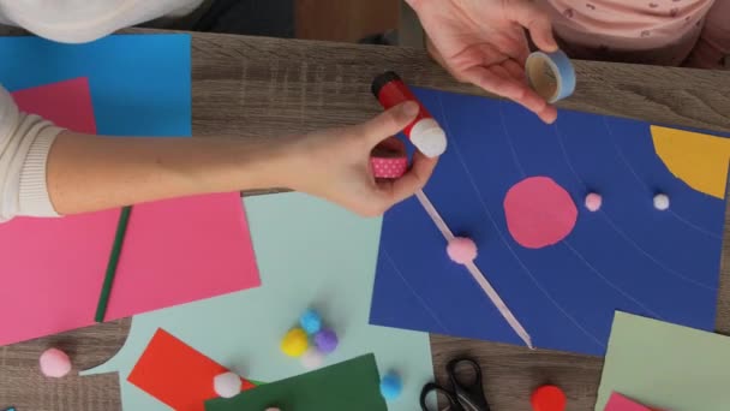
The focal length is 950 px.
The blue construction paper @ 562,269 is roughly 25.5 cm across.
The blue construction paper @ 562,269 is at a depth of 102.7 cm.
In reality, the washi tape roll @ 550,75 is 5.6 cm wide.
The estimated length of the blue construction paper @ 562,269 is 36.4 cm.
The estimated depth of the washi tape roll @ 550,75 from the camera is 98.5 cm.
